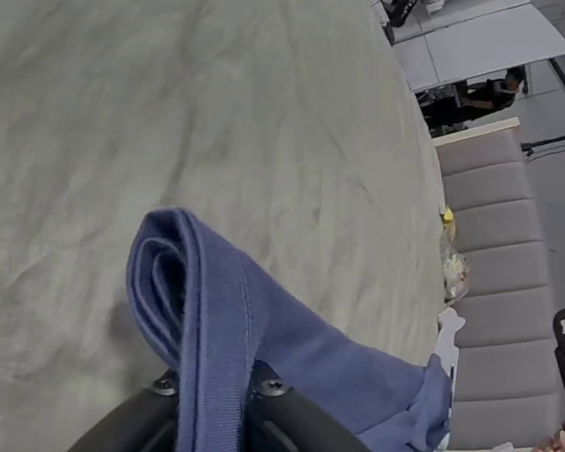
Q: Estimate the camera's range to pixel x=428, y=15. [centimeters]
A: approximately 330.2 centimeters
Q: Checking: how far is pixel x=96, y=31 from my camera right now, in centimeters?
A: approximately 13.1 centimeters
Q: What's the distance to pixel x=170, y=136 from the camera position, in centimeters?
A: approximately 16.4 centimeters
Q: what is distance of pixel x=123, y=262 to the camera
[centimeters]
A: approximately 13.2 centimeters
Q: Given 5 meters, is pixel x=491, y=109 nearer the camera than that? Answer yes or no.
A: yes
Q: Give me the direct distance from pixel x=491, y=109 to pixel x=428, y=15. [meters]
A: approximately 1.333 meters
